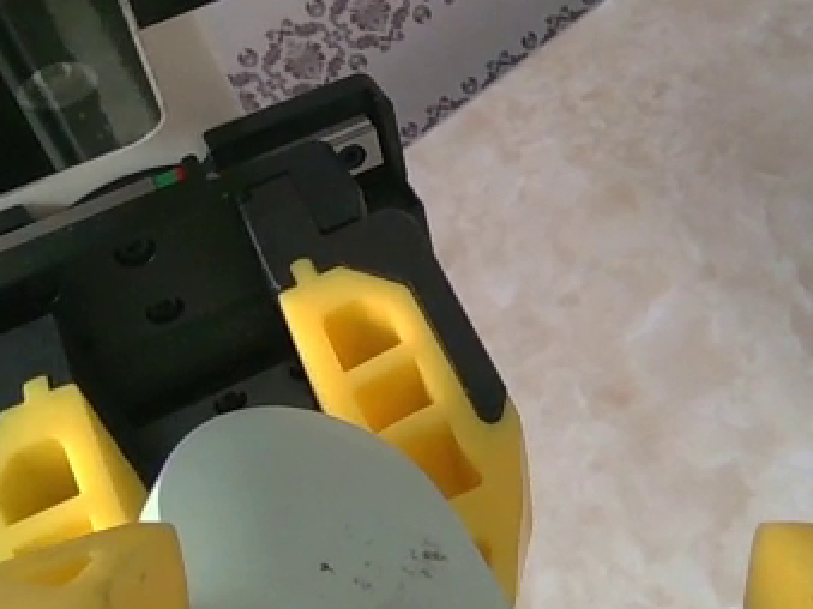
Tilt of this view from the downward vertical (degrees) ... 46 deg
